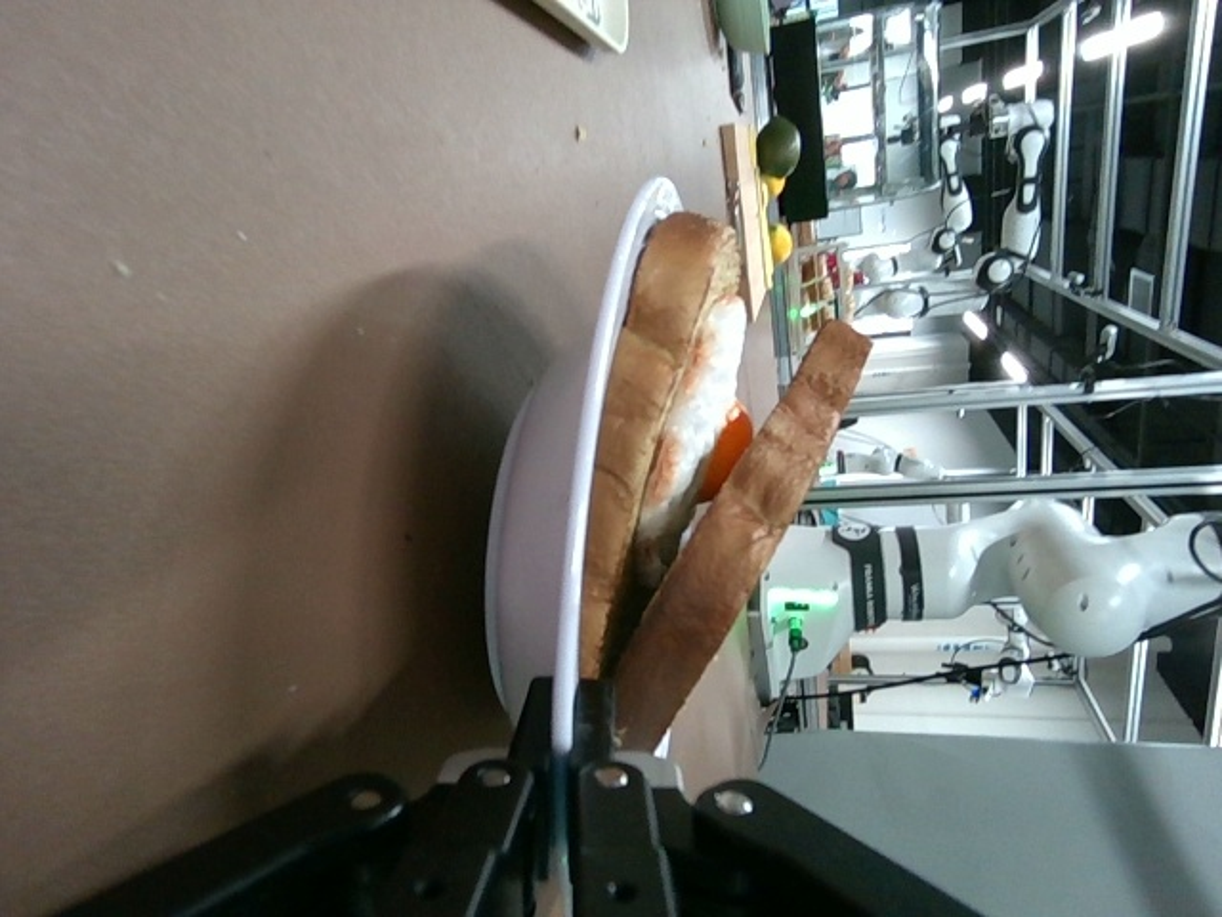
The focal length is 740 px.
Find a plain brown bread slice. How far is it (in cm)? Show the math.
Position in the image: (697, 602)
Endpoints: (704, 517), (770, 556)
Apparent span = sqrt((770 - 704)^2 + (556 - 517)^2) = 77 px
True span ≈ 1.7 cm
Depth = focal length * true span / apparent span = 740 * 1.7 / 77 = 16.3 cm
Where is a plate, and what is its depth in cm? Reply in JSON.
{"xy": [541, 505], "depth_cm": 14.9}
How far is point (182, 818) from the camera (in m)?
0.114
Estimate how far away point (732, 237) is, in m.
0.175
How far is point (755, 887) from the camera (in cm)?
10.3
